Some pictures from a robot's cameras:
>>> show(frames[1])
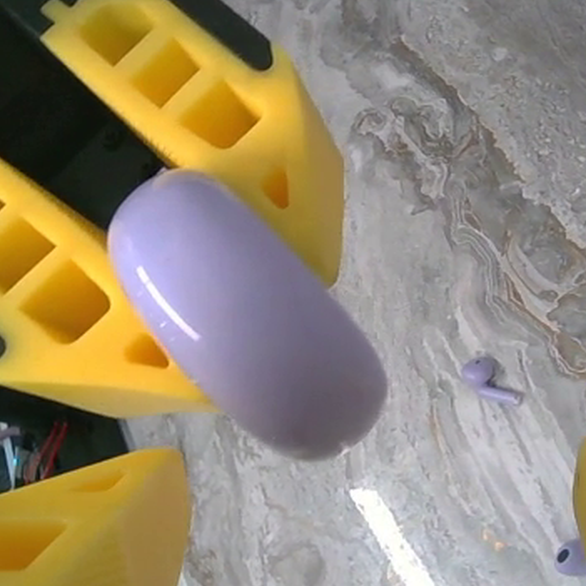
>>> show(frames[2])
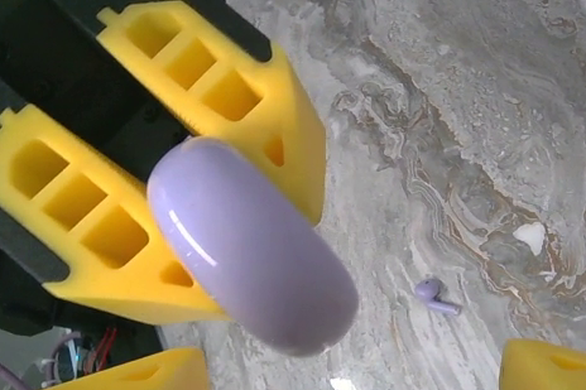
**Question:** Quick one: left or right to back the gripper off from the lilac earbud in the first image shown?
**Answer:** left

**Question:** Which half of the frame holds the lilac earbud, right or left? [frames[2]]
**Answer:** right

